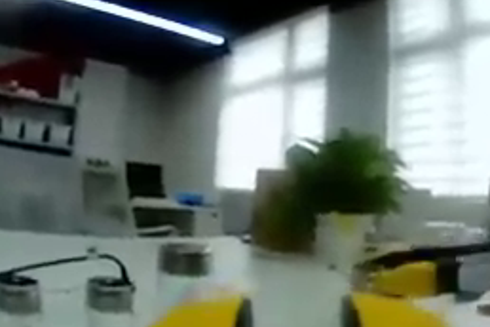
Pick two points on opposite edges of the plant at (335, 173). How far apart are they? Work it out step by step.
True size ≈ 32.4 cm
Edge pixels: (289, 173), (399, 173)
Size in the image = 399 − 289 = 110 px
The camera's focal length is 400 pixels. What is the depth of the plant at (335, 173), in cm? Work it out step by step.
Depth = focal length × true size / size in the image = 400 × 32.4 / 110 = 117.8 cm
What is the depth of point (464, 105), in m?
2.542
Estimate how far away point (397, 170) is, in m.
1.144
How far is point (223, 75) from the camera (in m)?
4.881
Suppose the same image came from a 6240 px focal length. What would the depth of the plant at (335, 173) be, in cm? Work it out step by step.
Depth = focal length × true size / size in the image = 6240 × 32.4 / 110 = 1838.0 cm
